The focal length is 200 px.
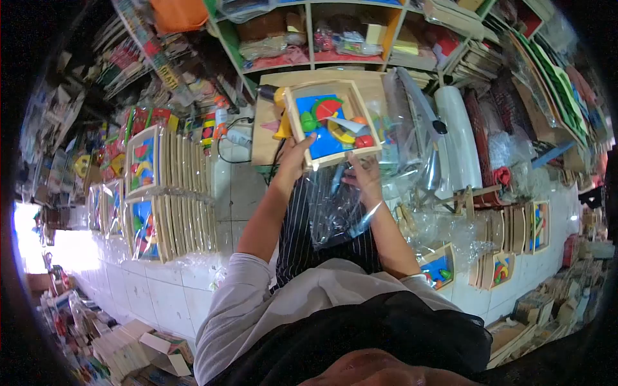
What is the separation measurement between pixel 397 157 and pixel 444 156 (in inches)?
12.24

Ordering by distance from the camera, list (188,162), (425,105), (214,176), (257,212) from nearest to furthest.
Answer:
(257,212) → (425,105) → (188,162) → (214,176)

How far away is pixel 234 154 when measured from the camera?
3.220ft

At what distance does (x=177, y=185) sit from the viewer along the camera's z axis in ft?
2.036

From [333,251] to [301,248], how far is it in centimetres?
9.2

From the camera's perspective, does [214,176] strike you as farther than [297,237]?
Yes

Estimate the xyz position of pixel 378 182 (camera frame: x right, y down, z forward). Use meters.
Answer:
(0.139, -0.028, 0.441)

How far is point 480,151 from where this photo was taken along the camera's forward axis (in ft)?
2.351

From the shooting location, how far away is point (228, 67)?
88.3 centimetres

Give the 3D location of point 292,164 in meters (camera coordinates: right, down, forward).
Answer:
(-0.058, -0.067, 0.435)

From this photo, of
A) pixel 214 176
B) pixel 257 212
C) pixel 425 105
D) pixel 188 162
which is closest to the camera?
pixel 257 212

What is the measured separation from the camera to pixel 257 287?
11.55 inches

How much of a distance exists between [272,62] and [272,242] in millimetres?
674

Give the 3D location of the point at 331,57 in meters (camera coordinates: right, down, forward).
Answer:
(0.050, -0.538, 0.641)

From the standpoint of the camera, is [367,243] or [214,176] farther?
[214,176]

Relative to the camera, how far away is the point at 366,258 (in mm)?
505

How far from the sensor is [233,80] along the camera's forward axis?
3.065ft

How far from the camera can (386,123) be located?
2.092 ft

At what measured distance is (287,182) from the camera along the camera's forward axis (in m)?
0.433

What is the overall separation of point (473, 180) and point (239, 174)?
3.641 feet

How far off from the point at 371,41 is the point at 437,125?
0.485 m

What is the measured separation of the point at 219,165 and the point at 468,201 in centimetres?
120.8
